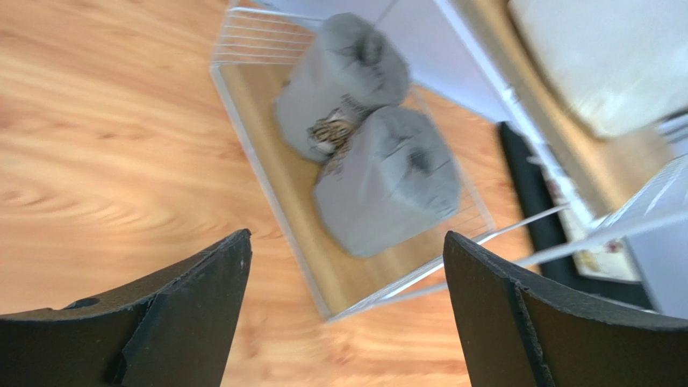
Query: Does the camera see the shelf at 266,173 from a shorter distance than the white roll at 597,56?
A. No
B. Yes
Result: A
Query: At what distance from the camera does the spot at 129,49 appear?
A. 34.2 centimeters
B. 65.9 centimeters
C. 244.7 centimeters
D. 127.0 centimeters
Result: A
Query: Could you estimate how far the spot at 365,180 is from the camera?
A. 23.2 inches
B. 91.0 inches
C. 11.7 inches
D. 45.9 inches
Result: C
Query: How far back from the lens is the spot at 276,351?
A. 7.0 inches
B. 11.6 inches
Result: B
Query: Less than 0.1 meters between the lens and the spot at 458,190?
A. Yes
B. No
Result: B
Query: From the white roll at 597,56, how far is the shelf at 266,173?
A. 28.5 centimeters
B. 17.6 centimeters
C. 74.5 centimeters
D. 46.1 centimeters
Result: A
